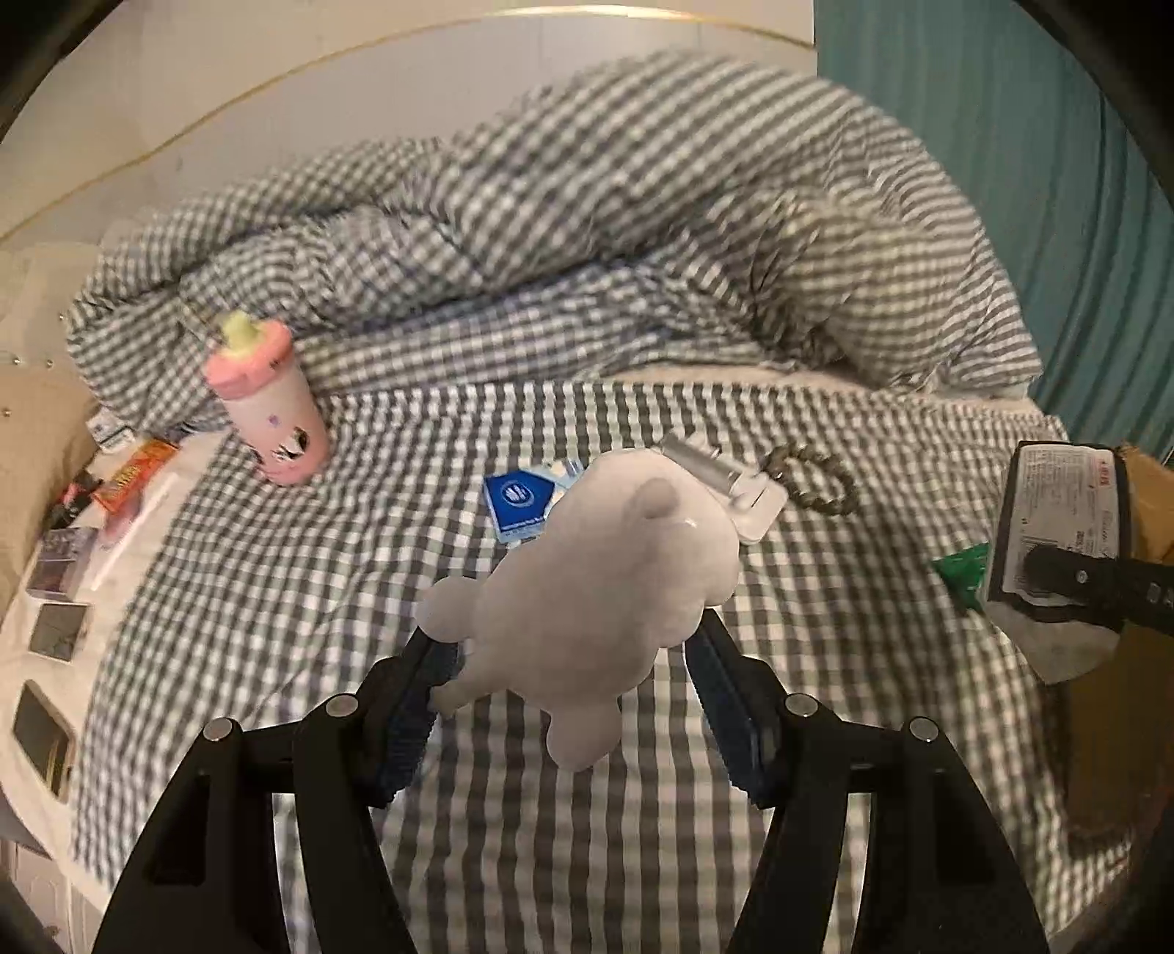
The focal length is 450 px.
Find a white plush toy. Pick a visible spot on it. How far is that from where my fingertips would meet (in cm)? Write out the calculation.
Where the fingertips would meet: pixel (570, 619), depth ~ 13.1 cm
White plush toy: pixel (569, 624), depth ~ 9.6 cm
Forward = object depth - fingertip depth = 9.6 - 13.1 = -3.5 cm
Right of the fingertips ~ 0.0 cm
Down from the fingertips ~ -0.8 cm
Distance = sqrt(forward**2 + right**2 + down**2) = sqrt((-3.5)**2 + 0.0**2 + (-0.8)**2) = 3.6 cm
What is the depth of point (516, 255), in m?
0.339
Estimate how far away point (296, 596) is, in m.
0.280
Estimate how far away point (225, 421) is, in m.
0.422
